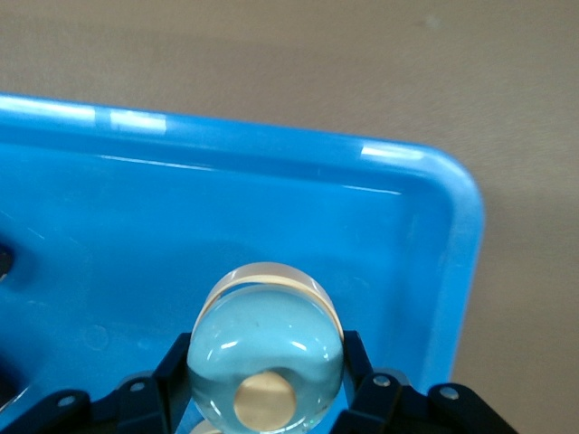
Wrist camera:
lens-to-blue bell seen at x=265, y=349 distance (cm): 11
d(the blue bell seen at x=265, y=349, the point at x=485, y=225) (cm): 14
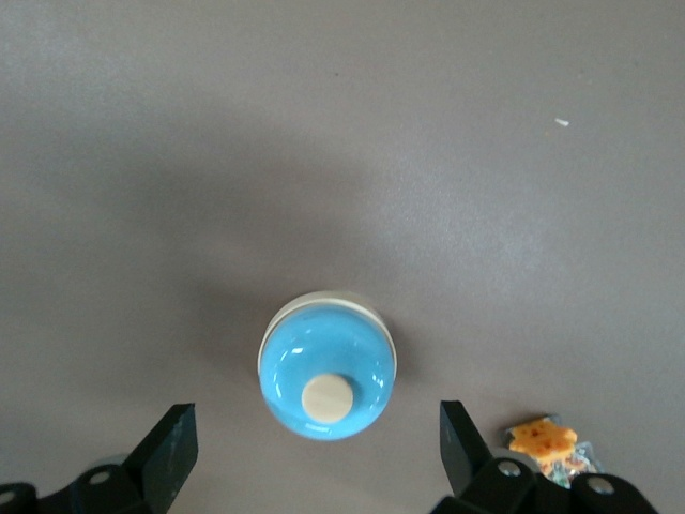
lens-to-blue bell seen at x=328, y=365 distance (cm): 16
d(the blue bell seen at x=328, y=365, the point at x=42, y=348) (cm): 14
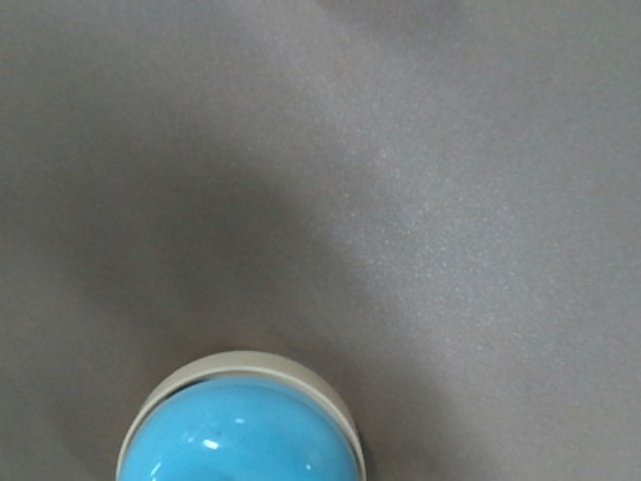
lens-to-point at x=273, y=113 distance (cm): 15
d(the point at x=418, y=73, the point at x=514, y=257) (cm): 5
